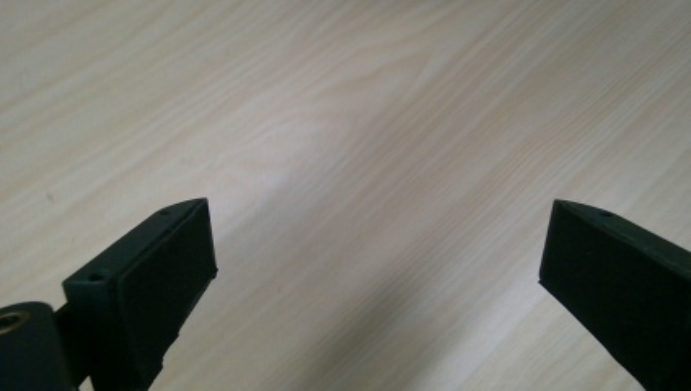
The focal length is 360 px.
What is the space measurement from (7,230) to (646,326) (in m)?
0.254

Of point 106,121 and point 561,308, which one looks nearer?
point 561,308

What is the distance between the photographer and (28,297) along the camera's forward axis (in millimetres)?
166

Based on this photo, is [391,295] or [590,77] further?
[590,77]

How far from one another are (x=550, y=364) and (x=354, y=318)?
0.088 m

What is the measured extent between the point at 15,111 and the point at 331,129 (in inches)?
7.13

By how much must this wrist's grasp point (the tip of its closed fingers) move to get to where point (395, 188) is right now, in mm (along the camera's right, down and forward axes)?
(16, -11, 67)

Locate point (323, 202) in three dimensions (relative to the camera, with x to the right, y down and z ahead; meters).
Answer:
(-0.011, 0.004, 0.179)

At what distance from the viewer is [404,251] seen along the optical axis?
0.170 m

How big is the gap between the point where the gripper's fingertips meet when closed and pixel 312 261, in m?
0.066

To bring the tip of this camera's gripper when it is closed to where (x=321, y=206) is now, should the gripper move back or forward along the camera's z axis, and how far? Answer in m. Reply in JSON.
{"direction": "forward", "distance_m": 0.065}

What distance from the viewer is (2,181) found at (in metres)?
0.186

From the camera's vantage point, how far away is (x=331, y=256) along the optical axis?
170 mm

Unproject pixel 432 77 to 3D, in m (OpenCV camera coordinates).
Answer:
(0.049, -0.067, 0.201)

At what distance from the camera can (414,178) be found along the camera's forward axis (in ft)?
0.597

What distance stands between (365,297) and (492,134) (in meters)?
0.109

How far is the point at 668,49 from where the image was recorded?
20.4cm

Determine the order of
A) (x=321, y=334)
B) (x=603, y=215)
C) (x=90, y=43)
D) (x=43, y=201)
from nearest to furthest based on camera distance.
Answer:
(x=603, y=215)
(x=321, y=334)
(x=43, y=201)
(x=90, y=43)

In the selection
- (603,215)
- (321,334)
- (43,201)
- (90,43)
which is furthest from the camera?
(90,43)

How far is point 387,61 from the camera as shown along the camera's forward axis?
205 mm

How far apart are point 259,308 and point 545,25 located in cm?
22.8

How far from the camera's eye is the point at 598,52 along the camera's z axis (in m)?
0.204

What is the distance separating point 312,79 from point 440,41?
80 millimetres

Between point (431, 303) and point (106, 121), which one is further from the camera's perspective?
point (106, 121)

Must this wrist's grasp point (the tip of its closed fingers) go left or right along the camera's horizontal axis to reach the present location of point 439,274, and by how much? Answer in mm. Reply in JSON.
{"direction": "right", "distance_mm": 35}

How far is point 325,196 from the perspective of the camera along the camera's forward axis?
180 millimetres

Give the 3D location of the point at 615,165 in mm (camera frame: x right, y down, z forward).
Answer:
(140, -16, 182)
